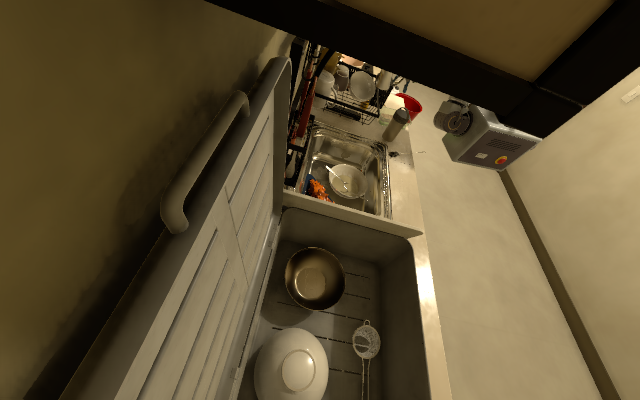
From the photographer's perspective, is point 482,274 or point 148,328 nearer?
point 148,328

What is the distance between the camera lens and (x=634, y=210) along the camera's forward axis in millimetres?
1768

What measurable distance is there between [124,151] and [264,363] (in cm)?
54.0

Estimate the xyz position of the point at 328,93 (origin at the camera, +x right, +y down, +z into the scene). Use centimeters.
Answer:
(3.0, -37.2, 83.6)

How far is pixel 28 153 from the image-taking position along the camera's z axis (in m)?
0.070

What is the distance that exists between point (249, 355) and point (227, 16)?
60.7 cm

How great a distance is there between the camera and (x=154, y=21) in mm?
104

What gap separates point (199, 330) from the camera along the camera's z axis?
228 millimetres

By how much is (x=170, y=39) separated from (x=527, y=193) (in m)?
3.380

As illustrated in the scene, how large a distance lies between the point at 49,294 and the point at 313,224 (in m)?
0.562

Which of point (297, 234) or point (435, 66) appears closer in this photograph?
point (435, 66)

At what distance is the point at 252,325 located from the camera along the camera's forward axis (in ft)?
1.418

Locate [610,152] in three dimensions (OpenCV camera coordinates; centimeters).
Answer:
(242.2, -39.6, 199.7)

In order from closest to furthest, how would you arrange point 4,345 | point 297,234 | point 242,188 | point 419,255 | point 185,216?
point 4,345 → point 185,216 → point 242,188 → point 297,234 → point 419,255

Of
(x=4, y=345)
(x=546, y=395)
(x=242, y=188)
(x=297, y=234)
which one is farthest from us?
(x=546, y=395)

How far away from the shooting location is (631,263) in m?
1.709

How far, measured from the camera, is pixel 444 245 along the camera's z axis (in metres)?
2.055

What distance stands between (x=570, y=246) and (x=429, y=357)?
2.362 m

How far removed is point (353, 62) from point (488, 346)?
2.179 meters

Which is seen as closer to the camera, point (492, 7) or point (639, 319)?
point (492, 7)

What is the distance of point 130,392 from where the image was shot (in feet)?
0.431

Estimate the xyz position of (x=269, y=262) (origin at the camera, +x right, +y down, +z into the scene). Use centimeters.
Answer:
(-10.7, 13.2, 50.6)

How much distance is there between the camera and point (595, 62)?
0.285ft
